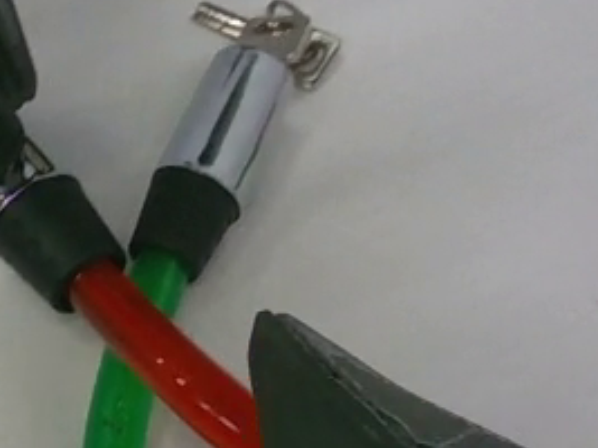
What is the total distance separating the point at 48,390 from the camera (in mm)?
201

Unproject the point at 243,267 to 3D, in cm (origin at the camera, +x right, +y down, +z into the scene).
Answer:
(-1.3, 1.0, 22.8)

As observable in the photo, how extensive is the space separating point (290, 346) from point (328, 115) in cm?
13.4

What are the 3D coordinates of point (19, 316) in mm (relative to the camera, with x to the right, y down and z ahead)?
(-62, 21, 209)

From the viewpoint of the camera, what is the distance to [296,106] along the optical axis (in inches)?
10.15

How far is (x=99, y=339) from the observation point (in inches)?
8.28

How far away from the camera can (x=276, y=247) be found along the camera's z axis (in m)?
0.233

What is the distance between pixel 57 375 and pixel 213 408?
4.3 centimetres

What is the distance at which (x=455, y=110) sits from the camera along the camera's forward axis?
0.266 meters

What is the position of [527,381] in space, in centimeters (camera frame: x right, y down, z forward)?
(4.7, 3.4, 22.6)

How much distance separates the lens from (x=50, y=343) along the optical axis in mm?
207

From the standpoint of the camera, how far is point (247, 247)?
0.231 meters

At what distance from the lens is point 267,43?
256 millimetres

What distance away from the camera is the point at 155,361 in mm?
183

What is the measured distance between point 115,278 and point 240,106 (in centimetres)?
6.0

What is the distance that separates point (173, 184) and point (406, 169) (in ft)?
0.212

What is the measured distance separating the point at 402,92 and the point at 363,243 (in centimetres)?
4.9
